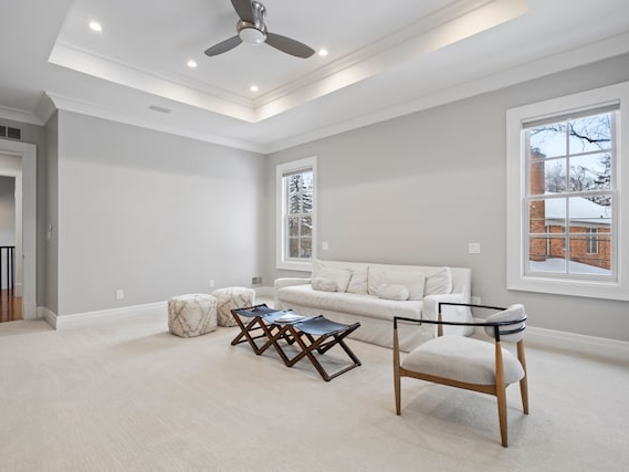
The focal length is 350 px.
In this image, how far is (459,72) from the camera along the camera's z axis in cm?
384

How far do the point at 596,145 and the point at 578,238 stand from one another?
3.08 ft

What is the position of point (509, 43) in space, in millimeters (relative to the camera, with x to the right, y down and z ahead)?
(1848, -1826, 3274)

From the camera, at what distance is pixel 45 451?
1943mm

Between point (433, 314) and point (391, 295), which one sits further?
point (391, 295)

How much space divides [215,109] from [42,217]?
294cm

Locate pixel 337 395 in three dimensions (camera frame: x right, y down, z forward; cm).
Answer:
(17, 117, 256)

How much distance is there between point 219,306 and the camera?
4.53 m

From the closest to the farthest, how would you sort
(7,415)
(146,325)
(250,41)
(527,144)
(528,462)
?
(528,462) < (7,415) < (250,41) < (527,144) < (146,325)

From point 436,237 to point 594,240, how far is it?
63.0 inches

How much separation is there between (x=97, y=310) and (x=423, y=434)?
4.62 m

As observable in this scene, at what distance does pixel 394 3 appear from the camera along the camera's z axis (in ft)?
10.5

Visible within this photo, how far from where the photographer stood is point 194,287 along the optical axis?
19.3ft

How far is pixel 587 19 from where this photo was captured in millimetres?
2926

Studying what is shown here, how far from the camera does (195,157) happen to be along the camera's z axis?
5941 mm

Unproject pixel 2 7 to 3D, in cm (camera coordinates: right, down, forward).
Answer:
(-252, -185, 289)

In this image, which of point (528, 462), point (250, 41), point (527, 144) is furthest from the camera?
point (527, 144)

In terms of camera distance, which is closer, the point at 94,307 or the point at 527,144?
the point at 527,144

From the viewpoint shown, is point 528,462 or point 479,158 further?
point 479,158

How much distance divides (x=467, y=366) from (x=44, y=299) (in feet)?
18.9

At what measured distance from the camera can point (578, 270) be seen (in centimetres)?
352

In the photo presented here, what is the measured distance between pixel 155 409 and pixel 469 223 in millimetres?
3670

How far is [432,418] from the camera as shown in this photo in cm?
221
